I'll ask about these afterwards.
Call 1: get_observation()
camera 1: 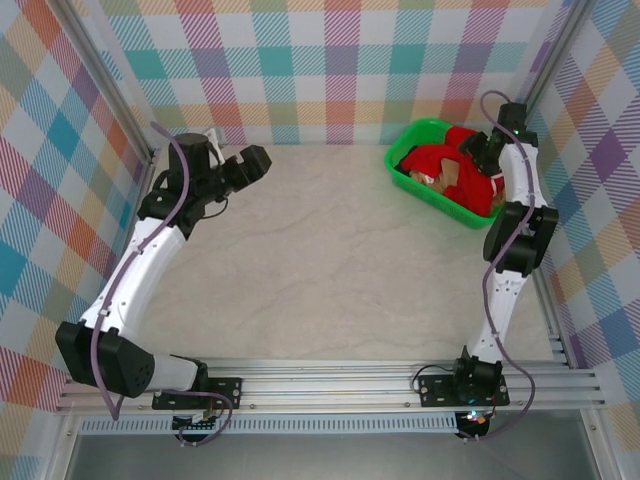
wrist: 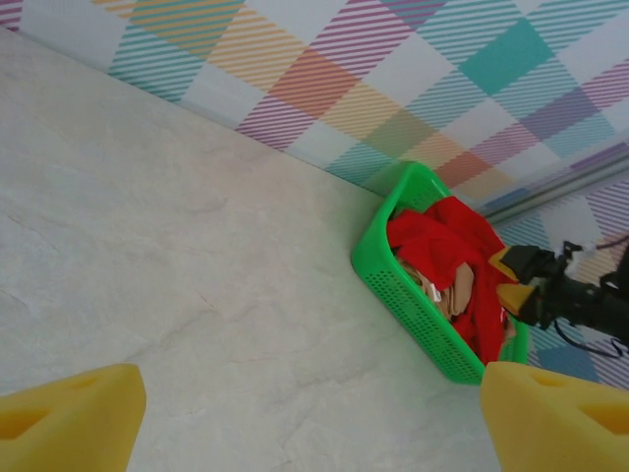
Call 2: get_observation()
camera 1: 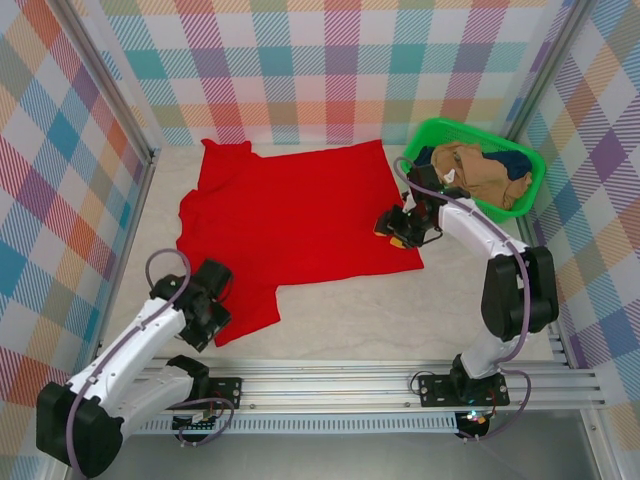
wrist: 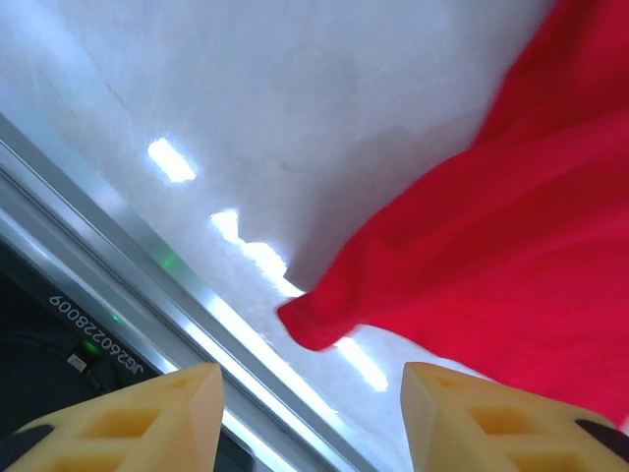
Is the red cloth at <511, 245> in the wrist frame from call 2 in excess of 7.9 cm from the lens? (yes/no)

Yes.

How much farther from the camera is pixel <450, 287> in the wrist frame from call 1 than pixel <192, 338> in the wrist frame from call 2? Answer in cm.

42.1

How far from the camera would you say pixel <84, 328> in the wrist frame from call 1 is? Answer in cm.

34.0

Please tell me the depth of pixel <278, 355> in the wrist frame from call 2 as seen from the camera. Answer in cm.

16.5

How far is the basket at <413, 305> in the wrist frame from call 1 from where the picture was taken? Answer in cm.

55.8

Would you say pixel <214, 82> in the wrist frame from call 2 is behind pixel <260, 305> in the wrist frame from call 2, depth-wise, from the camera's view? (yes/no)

No.

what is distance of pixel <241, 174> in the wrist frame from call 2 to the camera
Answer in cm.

13.9

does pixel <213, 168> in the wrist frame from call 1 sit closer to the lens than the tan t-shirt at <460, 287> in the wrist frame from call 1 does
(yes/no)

Yes.

